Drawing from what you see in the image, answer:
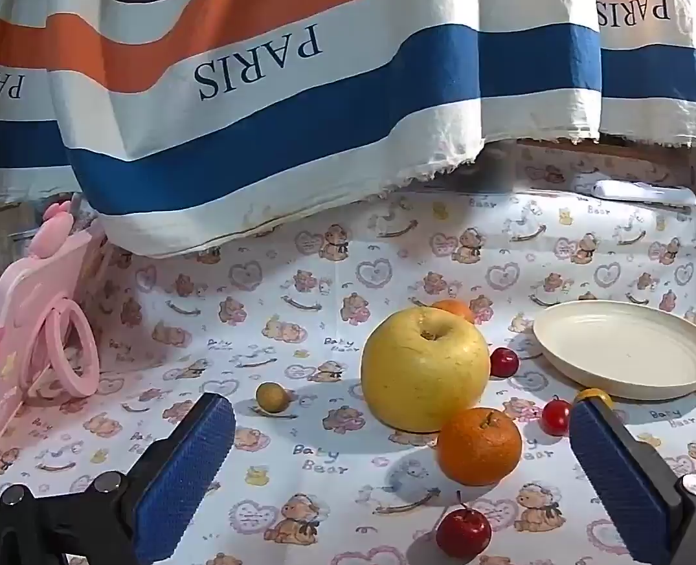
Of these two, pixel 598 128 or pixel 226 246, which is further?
pixel 226 246

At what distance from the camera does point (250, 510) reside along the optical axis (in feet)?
0.640

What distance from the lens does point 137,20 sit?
12.78 inches

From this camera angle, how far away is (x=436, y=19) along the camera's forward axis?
9.78 inches

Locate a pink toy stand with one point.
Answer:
[35,342]

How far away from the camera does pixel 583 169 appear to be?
1.516 feet

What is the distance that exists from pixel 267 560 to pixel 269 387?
141mm

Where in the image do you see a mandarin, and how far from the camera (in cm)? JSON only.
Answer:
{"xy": [478, 446], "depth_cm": 19.1}

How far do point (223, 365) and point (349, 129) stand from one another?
24.6cm

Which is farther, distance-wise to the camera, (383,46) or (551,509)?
(383,46)

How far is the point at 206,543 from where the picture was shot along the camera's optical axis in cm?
16.9

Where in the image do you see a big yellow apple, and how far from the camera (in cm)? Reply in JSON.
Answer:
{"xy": [423, 368], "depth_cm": 23.3}

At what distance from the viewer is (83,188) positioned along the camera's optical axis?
1.014 ft

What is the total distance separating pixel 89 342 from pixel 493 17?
51.0 cm

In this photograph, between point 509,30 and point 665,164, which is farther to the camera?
point 665,164

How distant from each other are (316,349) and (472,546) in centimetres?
26.6

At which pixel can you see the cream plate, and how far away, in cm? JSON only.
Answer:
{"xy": [627, 350], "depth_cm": 31.4}

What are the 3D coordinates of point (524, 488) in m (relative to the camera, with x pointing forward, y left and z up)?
(0.192, -0.099, -0.121)

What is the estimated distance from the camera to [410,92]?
0.901ft

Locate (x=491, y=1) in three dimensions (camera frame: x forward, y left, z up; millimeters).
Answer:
(286, -125, 265)

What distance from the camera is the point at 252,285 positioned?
407mm
